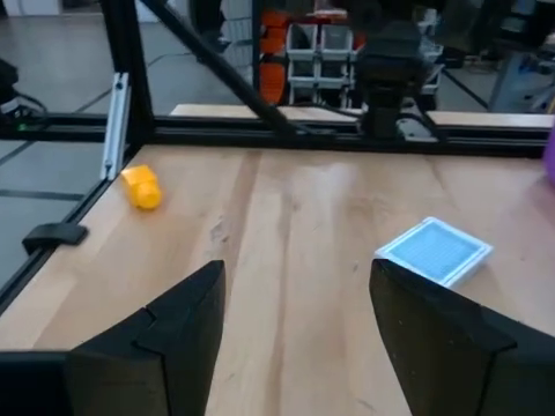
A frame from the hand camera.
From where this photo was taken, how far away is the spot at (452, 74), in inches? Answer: Roughly 142.4 in.
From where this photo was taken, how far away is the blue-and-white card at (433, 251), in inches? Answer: Roughly 13.5 in.
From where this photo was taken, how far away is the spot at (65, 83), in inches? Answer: Roughly 112.9 in.
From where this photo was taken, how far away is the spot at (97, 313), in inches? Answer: Roughly 11.7 in.
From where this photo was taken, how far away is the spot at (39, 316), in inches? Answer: Roughly 11.6 in.
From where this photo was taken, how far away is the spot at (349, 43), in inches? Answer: Roughly 76.9 in.
